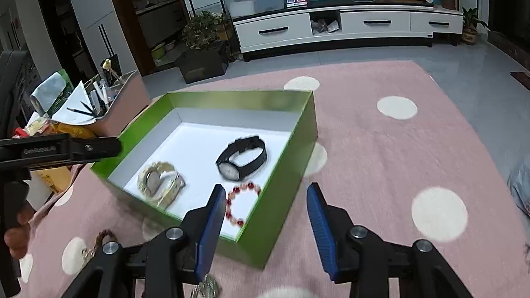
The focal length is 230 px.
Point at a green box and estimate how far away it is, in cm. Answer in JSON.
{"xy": [251, 247], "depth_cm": 16.2}
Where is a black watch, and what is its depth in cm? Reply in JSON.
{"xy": [233, 172], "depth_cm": 27.7}
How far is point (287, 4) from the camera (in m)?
1.591
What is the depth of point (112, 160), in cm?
29.7
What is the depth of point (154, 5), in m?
2.697
